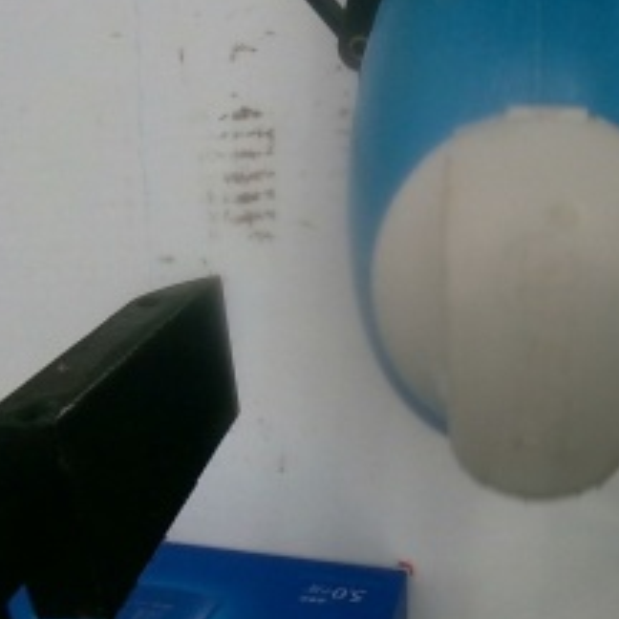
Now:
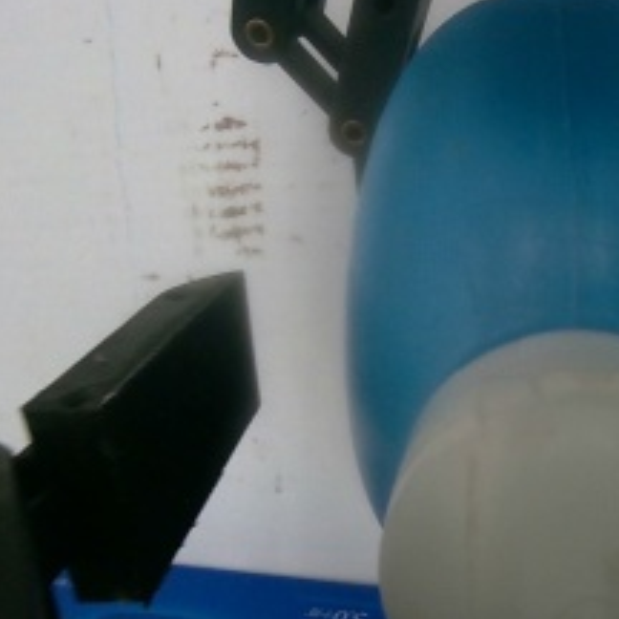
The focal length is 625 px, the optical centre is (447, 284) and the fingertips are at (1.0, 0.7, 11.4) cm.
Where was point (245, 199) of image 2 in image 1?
[258, 185]
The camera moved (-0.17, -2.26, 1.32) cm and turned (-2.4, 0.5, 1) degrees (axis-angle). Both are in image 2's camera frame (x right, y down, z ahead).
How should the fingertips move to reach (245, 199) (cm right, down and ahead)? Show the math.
Same point in image 1: (258, 185)
Lens distortion: small
With the camera's turn undone = (258, 185) rotated by (2.4, -0.5, -1) degrees = (249, 161)
Parallax in y = 161 - 199 = -38 px
Pixels from centre = 161 - 284 = -123 px
Depth = (focal length * move down - pixels from centre * move ahead) / parallax = (625 * (-2.26) - (-123) * 1.32) / (-38) = (-1412.5 - (-162.36)) / (-38) = -1250.14 / (-38) = 32.9 cm
Right of the camera = (x - centre x) * depth / focal length = (245 - 447) * 32.9 / 625 = -10.6 cm
Down from the camera = (y - centre y) * depth / focal length = (199 - 284) * 32.9 / 625 = -4.5 cm
Offset = (right, down, depth) - fingertips = (-10.6, -4.5, 32.9) - (1.0, 0.7, 11.4) = (-11.6, -5.2, 21.5) cm
Is that point where the fingertips would close? no
